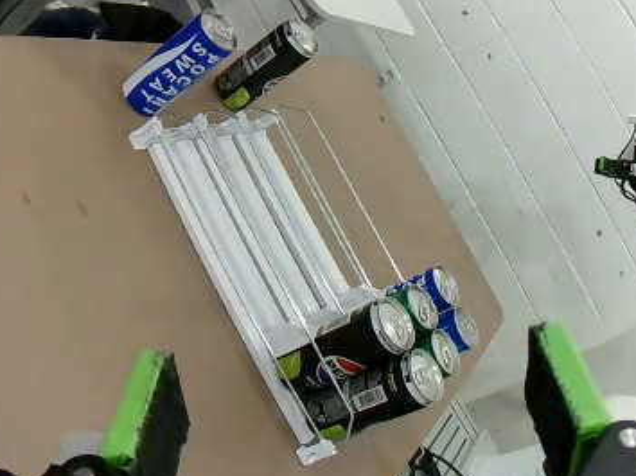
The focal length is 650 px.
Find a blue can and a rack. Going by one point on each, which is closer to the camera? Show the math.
Blue can: at (202, 44), depth ≈ 62.0 cm
Rack: at (281, 259), depth ≈ 72.6 cm
Comparison: 62.0 < 72.6
Closer to the camera: blue can
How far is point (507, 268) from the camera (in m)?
2.137
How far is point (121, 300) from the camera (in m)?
0.522
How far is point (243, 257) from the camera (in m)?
0.674
